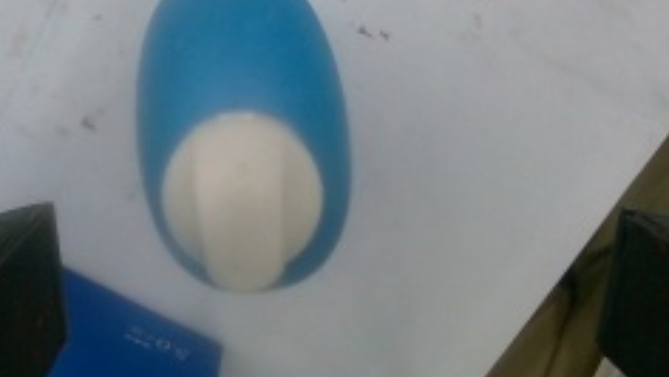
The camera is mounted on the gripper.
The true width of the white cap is 3 cm.
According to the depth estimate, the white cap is 12 cm from the camera.
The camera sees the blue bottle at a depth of 13 cm.
